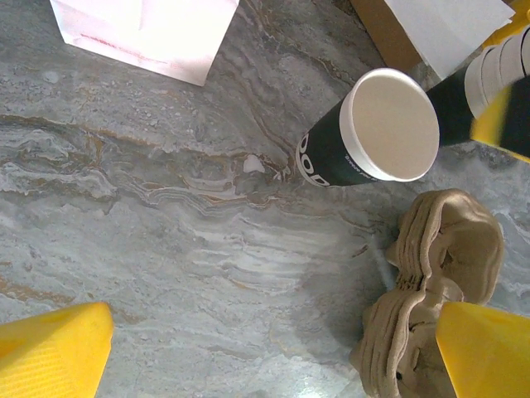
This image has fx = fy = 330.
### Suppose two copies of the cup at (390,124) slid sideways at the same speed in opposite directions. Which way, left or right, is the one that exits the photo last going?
Left.

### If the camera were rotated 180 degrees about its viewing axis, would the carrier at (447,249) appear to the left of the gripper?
Yes.

